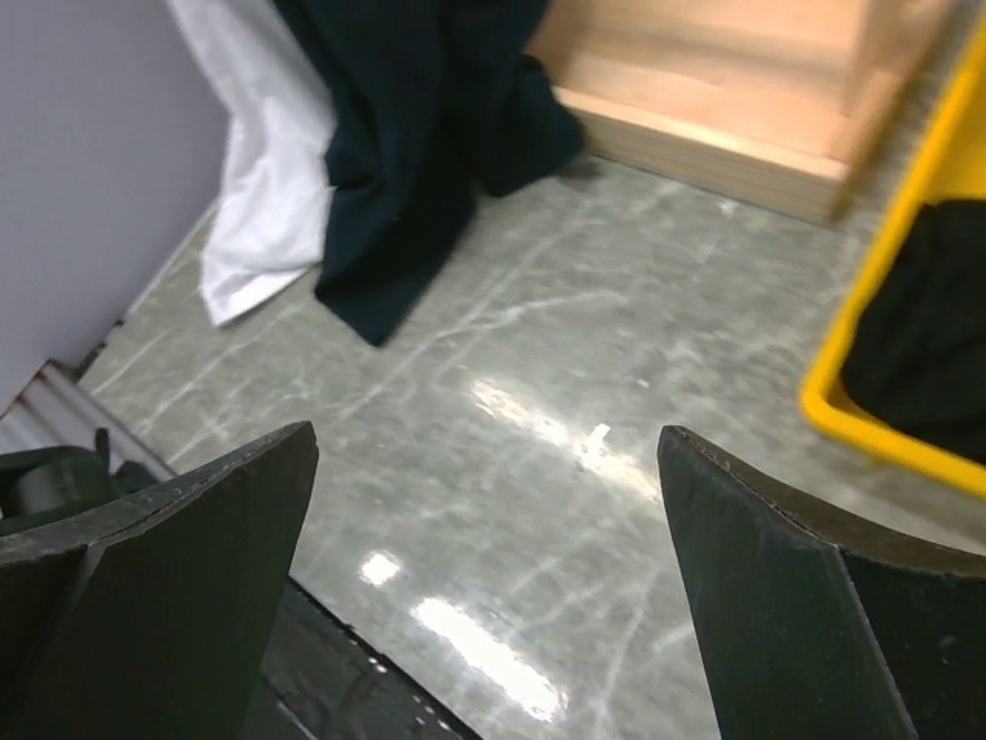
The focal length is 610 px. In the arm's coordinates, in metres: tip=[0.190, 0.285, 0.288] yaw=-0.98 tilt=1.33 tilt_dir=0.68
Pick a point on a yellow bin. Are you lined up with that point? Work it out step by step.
Yellow bin: at (963, 176)
Going straight down, the gripper lands at: (641, 570)
Error right in the picture ~ 0.244 m
Error up in the picture ~ 0.253 m
Picture right, in the arm's axes = (cos(yaw), sin(yaw)) = (cos(-0.98), sin(-0.98)) = (0.557, -0.830)
Picture up, in the arm's axes = (-sin(yaw), cos(yaw)) = (0.830, 0.557)
Move = error right * picture right + error up * picture up = 0.244 * (0.557, -0.830) + 0.253 * (0.830, 0.557) = (0.346, -0.062) m
Target = tip + move = (0.190, 0.285) + (0.346, -0.062) = (0.536, 0.223) m
Length of the move = sqrt(0.346**2 + (-0.062)**2) = 0.352 m
Lined up (within 0.02 m)? 0.352 >= 0.02, so no
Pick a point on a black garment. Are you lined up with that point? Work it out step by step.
Black garment: at (442, 107)
Going straight down, the gripper lands at: (641, 570)
Error right in the picture ~ -0.114 m
Error up in the picture ~ 0.347 m
Picture right, in the arm's axes = (cos(yaw), sin(yaw)) = (cos(-0.98), sin(-0.98)) = (0.557, -0.830)
Picture up, in the arm's axes = (-sin(yaw), cos(yaw)) = (0.830, 0.557)
Move = error right * picture right + error up * picture up = -0.114 * (0.557, -0.830) + 0.347 * (0.830, 0.557) = (0.225, 0.288) m
Target = tip + move = (0.190, 0.285) + (0.225, 0.288) = (0.415, 0.573) m
Length of the move = sqrt(0.225**2 + 0.288**2) = 0.365 m
Lined up (within 0.02 m)? 0.365 >= 0.02, so no
